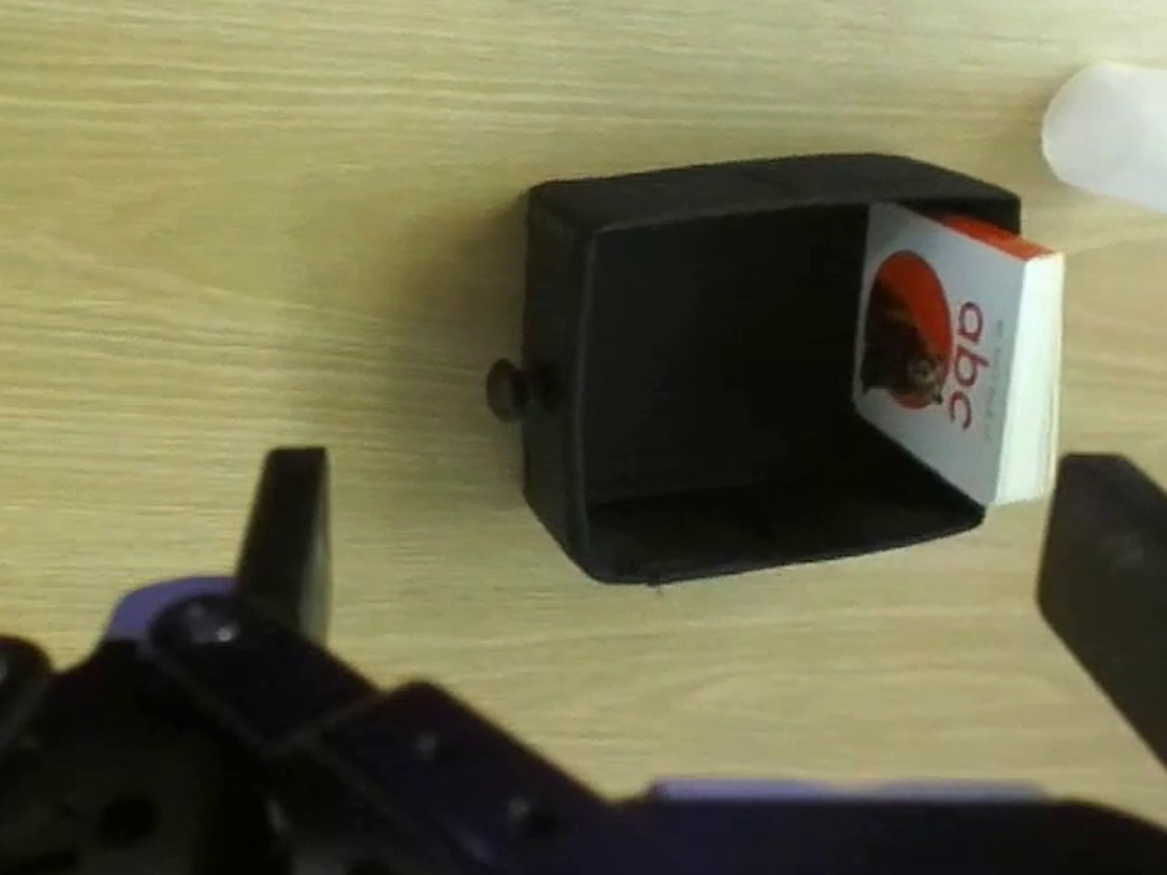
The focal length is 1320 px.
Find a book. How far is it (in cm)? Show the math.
Pixel: (966, 288)
Opposite edges: (952, 483), (963, 219)
Span in the image = √((963 − 952)² + (483 − 219)²) = 264 px
Actual span ≈ 9.7 cm
Distance from the camera = focal length × actual span ÷ span in the image = 1320 × 9.7 ÷ 264 = 48.5 cm
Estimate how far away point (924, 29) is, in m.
0.519
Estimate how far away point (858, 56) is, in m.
0.516
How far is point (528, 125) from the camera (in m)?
0.497
